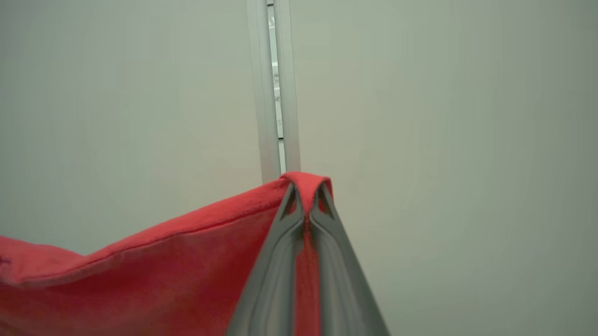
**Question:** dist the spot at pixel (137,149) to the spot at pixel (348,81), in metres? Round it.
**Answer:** 0.37 metres

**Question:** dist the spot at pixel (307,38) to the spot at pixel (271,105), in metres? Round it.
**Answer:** 0.11 metres

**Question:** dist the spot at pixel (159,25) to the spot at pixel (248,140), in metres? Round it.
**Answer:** 0.23 metres

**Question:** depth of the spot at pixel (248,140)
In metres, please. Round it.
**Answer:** 0.36 metres

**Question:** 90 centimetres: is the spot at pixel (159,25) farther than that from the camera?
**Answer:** no

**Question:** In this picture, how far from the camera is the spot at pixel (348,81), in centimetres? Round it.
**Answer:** 34 centimetres

